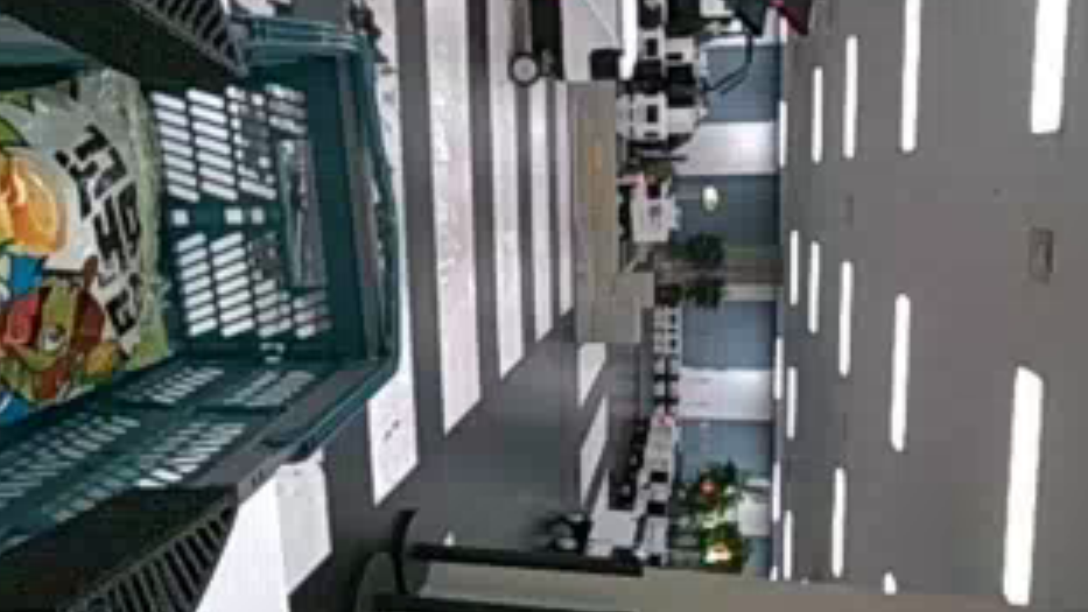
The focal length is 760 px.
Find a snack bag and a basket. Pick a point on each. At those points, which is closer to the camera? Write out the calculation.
Snack bag: at (19, 173), depth ≈ 32.1 cm
Basket: at (278, 229), depth ≈ 45.8 cm
Depths: 32.1 < 45.8
Answer: snack bag
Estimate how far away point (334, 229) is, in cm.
44.7
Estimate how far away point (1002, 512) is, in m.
4.003
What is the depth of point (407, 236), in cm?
287.9
